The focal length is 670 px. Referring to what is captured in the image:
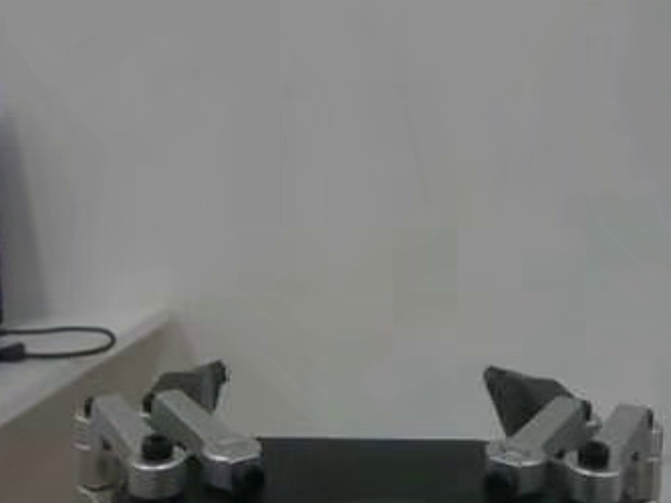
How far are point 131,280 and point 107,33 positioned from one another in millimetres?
267

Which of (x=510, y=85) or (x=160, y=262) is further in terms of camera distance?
(x=160, y=262)

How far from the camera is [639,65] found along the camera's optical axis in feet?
2.034

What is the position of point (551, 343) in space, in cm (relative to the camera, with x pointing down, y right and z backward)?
(9.0, 21.3, -66.1)

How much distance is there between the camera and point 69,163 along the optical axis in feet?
2.344

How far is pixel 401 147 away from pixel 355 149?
1.84 inches

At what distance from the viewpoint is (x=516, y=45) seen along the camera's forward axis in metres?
0.635

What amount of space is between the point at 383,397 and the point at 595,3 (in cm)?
44.1

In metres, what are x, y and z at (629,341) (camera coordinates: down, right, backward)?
(0.086, 0.286, -0.650)

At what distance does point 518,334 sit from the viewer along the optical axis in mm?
665

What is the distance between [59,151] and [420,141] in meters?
0.390

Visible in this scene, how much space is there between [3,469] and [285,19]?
597 millimetres

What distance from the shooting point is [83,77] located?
0.703 meters

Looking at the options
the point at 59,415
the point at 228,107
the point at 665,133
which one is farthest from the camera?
the point at 59,415

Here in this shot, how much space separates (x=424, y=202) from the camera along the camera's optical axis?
66.4 cm

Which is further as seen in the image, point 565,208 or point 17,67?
point 17,67

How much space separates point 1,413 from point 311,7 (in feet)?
1.511

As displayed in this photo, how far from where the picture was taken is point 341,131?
668 millimetres

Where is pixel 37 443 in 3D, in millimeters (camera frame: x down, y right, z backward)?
(216, -337, -756)

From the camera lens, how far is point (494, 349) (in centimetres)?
67.0

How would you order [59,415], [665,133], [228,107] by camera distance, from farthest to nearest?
[59,415], [228,107], [665,133]

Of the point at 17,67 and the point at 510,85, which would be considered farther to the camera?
the point at 17,67

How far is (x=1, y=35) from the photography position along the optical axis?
712 mm
